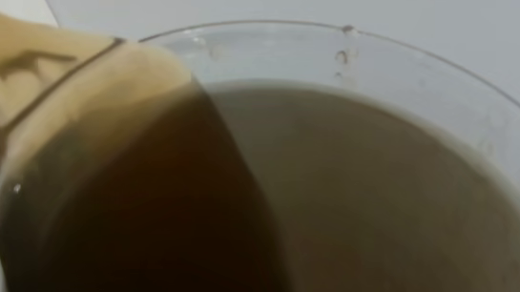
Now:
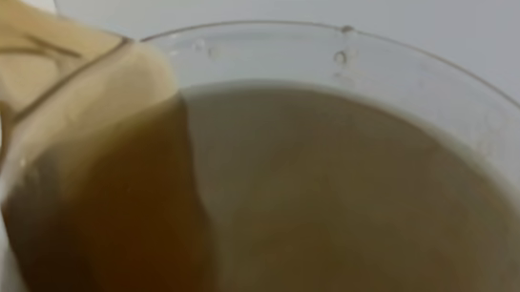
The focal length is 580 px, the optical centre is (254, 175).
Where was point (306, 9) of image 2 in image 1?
[311, 14]
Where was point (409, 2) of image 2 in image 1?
out of view
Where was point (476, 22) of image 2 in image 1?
out of view
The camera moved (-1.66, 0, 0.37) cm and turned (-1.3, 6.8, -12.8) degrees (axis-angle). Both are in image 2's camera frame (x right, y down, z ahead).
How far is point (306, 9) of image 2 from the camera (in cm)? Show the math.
Match in image 1: (311, 14)
Lens distortion: small
Corrected for the turn = (311, 14) rotated by (1.3, -6.8, 12.8) degrees = (278, 10)
Shift in x = 278 − 306 = -28 px
Pixels from centre = 278 − 254 = 24 px
Depth = (focal length × move right − pixels from centre × move ahead) / shift = (580 × (-1.66) − 24 × 0.37) / (-28) = (-962.8 − 8.88) / (-28) = -971.68 / (-28) = 34.7 cm
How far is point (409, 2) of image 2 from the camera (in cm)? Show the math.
Match in image 1: out of view, so can't triangulate
Estimated depth ≈ 33.0 cm
